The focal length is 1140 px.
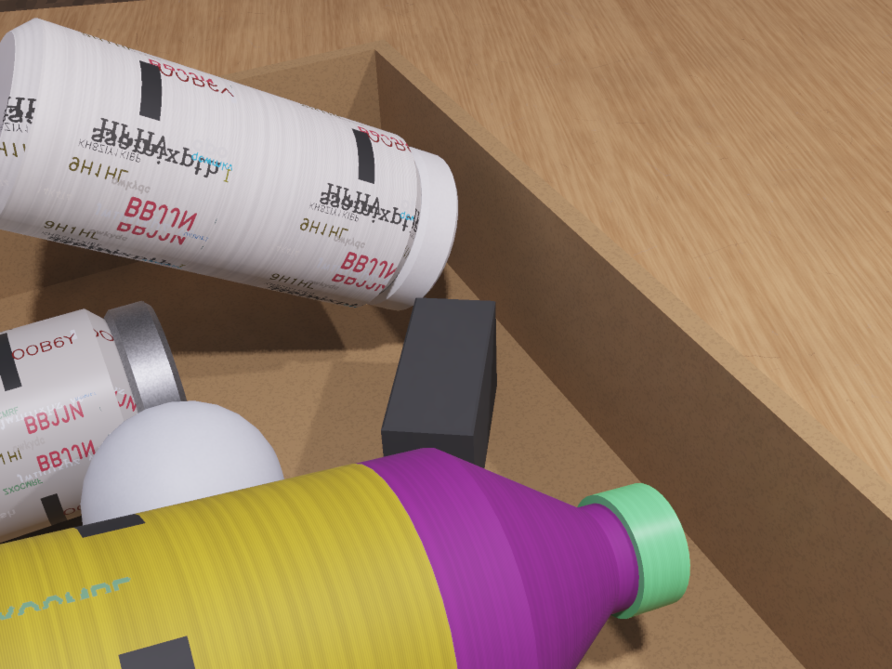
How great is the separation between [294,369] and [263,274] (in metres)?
0.07

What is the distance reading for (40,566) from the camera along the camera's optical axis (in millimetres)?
205

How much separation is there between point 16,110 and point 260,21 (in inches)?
16.81

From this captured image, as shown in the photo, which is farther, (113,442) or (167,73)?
(167,73)

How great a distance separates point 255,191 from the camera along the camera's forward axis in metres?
0.35

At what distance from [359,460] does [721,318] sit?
16.0 cm

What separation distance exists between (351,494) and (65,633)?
0.06m

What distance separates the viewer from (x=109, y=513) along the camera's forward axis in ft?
0.98

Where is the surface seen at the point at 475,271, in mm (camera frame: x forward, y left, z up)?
(458, -12, 25)

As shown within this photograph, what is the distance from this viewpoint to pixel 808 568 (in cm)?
30.0

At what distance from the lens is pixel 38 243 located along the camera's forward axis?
47.2 cm

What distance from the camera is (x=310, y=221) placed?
36.0 centimetres

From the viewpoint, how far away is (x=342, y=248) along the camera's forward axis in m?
0.37

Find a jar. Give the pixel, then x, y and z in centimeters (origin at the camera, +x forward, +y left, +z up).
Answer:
(72, 404), at (33.7, 11.1, -2.1)

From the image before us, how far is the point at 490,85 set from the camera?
2.068 feet

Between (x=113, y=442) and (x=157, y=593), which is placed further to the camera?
(x=113, y=442)

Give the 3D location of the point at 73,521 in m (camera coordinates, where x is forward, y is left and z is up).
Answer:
(0.373, 0.122, -0.061)
